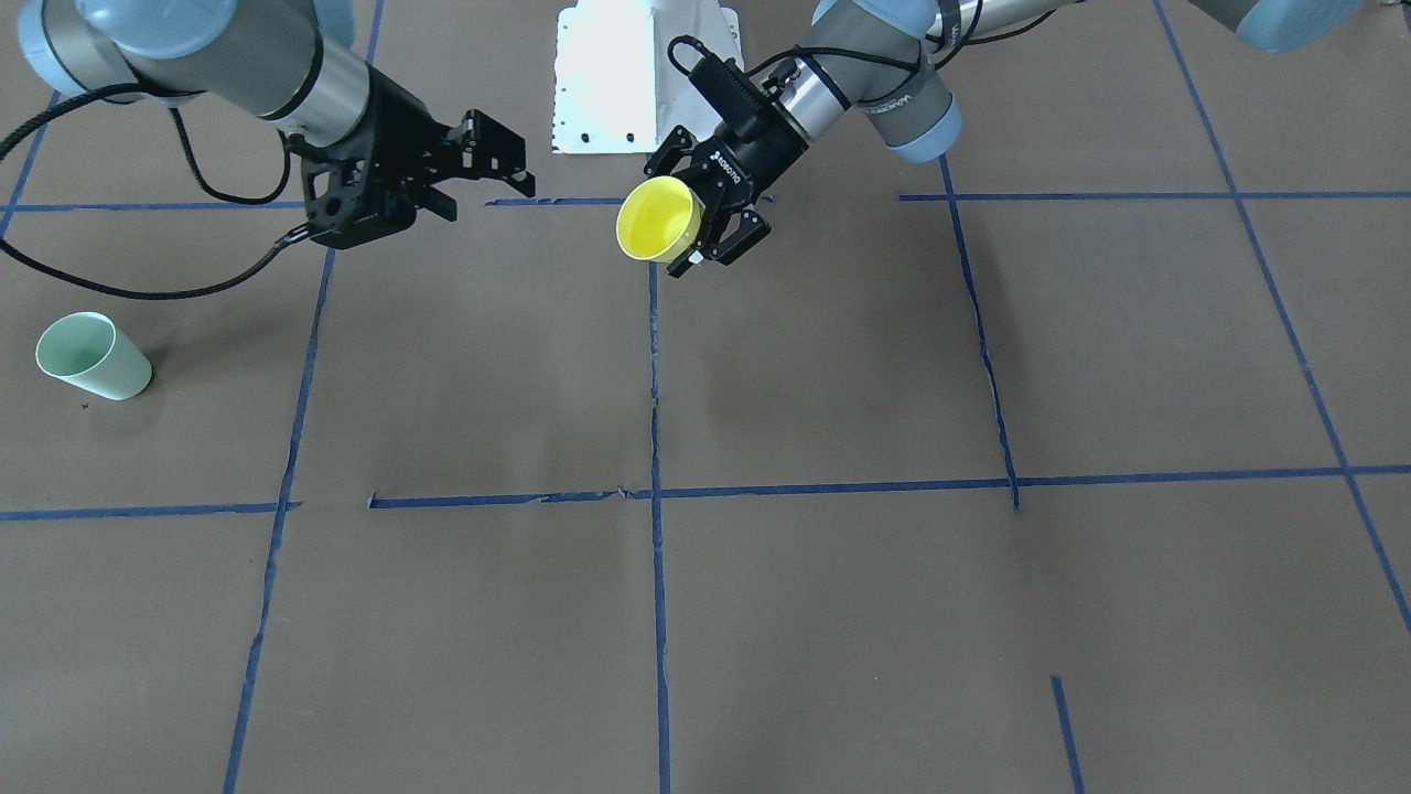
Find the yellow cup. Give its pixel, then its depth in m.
(654, 208), 0.763 m
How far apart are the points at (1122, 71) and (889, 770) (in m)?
1.035
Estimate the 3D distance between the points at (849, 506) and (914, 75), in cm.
43.9
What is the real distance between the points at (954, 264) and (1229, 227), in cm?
39.0
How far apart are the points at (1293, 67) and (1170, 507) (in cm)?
79.2
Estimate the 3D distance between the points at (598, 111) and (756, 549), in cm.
63.0
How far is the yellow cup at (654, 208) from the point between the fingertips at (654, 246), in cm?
4.0
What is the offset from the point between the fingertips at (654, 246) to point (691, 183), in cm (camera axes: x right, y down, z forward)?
3.8, -5.6, -2.3
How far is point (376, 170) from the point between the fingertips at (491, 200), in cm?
14.0
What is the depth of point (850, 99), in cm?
68.1
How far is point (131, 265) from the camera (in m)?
0.921
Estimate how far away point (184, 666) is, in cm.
74.0
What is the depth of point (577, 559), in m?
0.804
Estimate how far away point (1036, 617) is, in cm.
79.5
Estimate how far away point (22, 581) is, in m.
0.767
